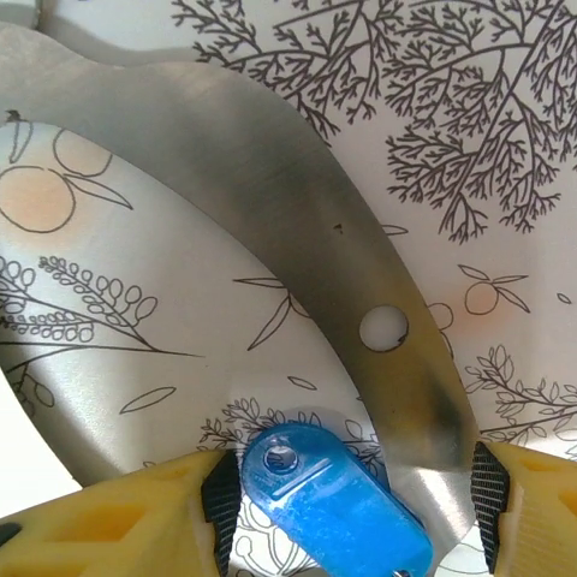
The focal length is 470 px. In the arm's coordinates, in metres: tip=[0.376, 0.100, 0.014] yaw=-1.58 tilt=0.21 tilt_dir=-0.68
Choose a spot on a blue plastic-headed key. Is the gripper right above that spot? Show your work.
Blue plastic-headed key: at (302, 475)
Going straight down, the gripper lands at: (355, 466)
Error right in the picture ≈ -0.010 m
Error up in the picture ≈ 0.000 m
Picture right, in the arm's axes = (cos(yaw), sin(yaw)) = (cos(-1.58), sin(-1.58)) = (-0.009, -1.000)
Picture up, in the arm's axes = (-sin(yaw), cos(yaw)) = (1.000, -0.009)
Move = error right · picture right + error up · picture up = -0.010 · (-0.009, -1.000) + 0.000 · (1.000, -0.009) = (0.000, 0.010) m
Target = tip + move = (0.376, 0.100) + (0.000, 0.010) = (0.376, 0.110) m
Length of the move = √(0.000² + 0.010²) = 0.010 m
Lined up (within 0.02 m)? 0.010 < 0.02, so yes
